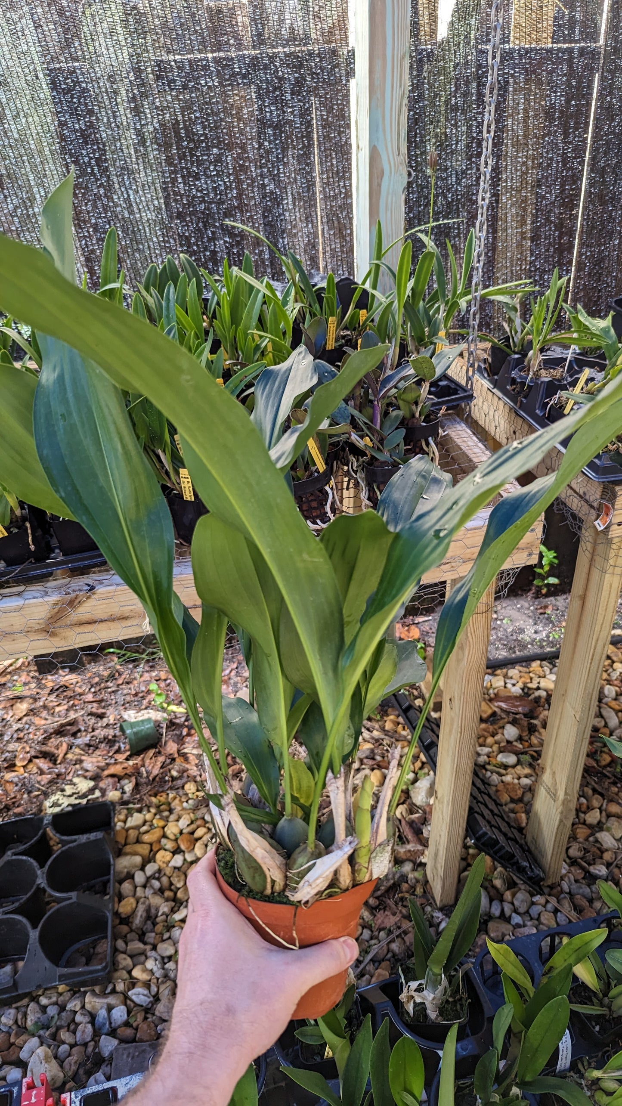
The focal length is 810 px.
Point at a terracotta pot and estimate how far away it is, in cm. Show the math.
Position in the image: (305, 932)
Edges: (217, 868), (347, 974)
Apparent size = sqrt((347 - 217)**2 + (974 - 868)**2) = 168 px
Actual size ~ 13.1 cm
Distance = focal length * actual size / apparent size = 810 * 13.1 / 168 = 63.2 cm
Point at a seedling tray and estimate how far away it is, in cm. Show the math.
Position in the image: (481, 805)
Edges: (395, 695), (537, 885)
Apparent size = sqrt((537 - 395)**2 + (885 - 695)**2) = 237 px
Actual size ~ 37.4 cm
Distance = focal length * actual size / apparent size = 810 * 37.4 / 237 = 127.8 cm
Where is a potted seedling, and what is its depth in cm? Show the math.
Position in the image: (442, 963)
Edges: (422, 1032), (481, 853)
Apparent size = sqrt((481 - 422)**2 + (1032 - 853)**2) = 188 px
Actual size ~ 21.9 cm
Distance = focal length * actual size / apparent size = 810 * 21.9 / 188 = 94.4 cm
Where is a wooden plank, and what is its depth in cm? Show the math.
Position in the image: (458, 750)
Edges: (438, 905), (494, 582)
Apparent size = sqrt((494 - 438)**2 + (905 - 582)**2) = 328 px
Actual size ~ 44.3 cm
Distance = focal length * actual size / apparent size = 810 * 44.3 / 328 = 109.4 cm
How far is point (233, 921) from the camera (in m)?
0.63
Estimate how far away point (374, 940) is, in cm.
119.1
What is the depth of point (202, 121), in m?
1.62
